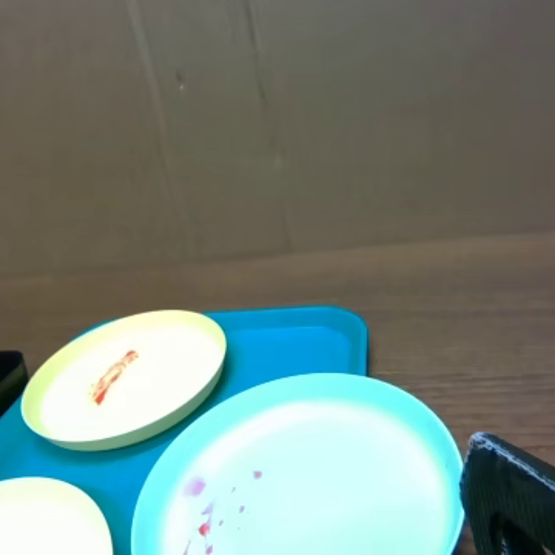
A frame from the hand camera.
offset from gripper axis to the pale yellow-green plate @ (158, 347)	Left 6.3 centimeters and down 19.5 centimeters
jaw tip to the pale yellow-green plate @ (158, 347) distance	39.9 centimeters
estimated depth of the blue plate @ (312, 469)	30.9 centimeters
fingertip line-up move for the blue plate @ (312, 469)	Right 5.6 centimeters and down 16.6 centimeters
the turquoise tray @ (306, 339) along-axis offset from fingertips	31.2 centimeters
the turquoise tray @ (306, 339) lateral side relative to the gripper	Right
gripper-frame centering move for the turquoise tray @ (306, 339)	Right 7.4 centimeters and down 16.7 centimeters
